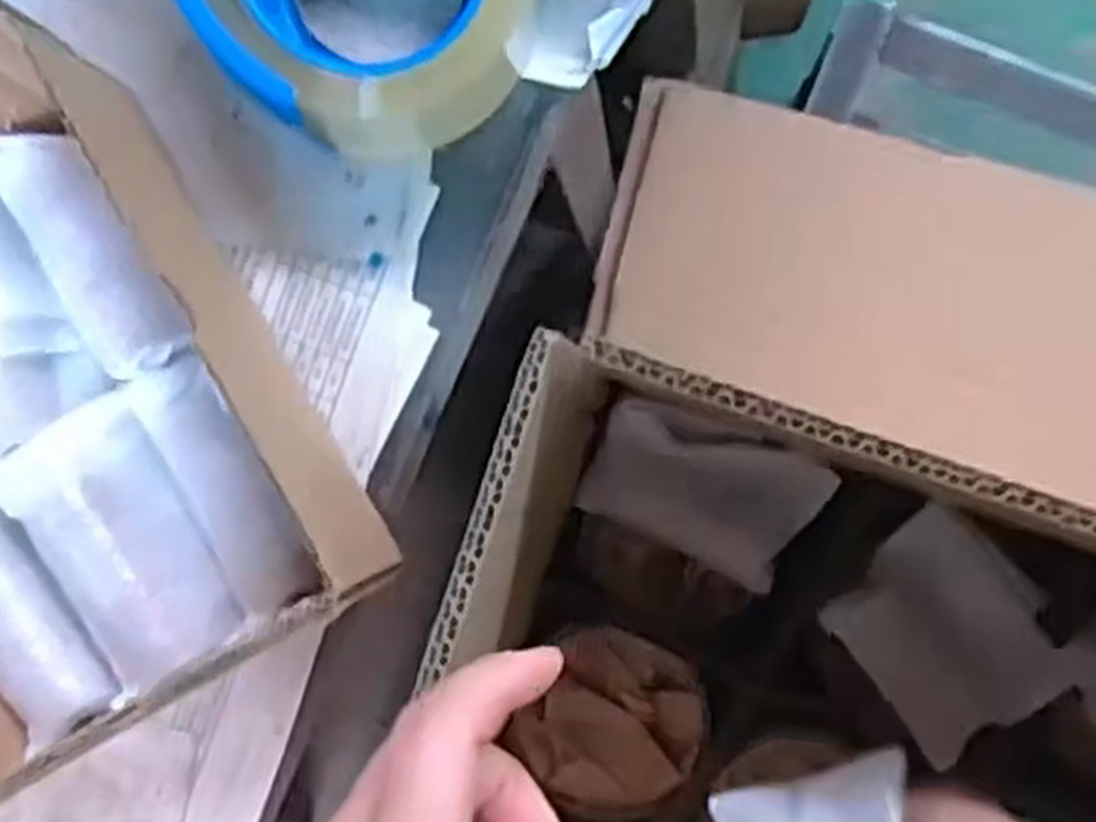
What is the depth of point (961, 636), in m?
0.51
